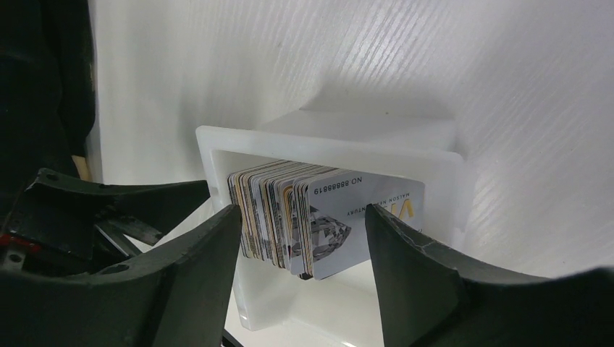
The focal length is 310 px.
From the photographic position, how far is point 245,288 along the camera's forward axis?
0.180 metres

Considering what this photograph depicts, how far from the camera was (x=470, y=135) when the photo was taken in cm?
16.4

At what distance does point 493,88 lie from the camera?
15.1 cm

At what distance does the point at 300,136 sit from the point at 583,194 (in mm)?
140

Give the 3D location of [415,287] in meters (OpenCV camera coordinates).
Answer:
(0.029, 0.030, 0.082)

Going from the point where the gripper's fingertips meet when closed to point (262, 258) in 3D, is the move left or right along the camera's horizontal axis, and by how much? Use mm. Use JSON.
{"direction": "left", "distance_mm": 21}

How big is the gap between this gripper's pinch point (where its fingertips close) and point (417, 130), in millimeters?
71

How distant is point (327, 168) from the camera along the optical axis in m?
0.140

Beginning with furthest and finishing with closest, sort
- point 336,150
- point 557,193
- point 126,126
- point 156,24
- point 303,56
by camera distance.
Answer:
point 126,126 > point 156,24 > point 303,56 > point 557,193 > point 336,150

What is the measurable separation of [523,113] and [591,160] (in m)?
0.036

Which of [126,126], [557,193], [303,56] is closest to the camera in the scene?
[557,193]

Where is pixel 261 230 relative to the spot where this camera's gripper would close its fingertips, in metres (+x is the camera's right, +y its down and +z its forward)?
(-0.020, 0.011, 0.005)

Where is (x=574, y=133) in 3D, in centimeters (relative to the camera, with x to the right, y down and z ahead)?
(12.3, -1.9, 14.1)

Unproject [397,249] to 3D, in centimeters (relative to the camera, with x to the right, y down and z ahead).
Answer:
(2.9, 2.3, 9.8)

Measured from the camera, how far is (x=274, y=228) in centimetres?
14.8

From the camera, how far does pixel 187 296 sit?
0.267ft

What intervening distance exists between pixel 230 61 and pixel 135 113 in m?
0.149

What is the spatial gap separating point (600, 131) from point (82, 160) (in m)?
0.497

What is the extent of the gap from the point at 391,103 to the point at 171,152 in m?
0.225

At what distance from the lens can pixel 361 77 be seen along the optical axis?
0.182 m

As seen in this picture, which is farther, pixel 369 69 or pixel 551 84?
pixel 369 69

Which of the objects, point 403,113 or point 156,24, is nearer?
point 403,113

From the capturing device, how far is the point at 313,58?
0.630ft

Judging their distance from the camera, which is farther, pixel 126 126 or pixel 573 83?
pixel 126 126

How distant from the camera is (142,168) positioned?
1.147 ft

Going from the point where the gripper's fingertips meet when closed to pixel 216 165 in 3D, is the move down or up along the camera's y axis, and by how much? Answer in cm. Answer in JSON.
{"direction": "up", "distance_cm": 2.1}

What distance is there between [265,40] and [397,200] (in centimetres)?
13.4
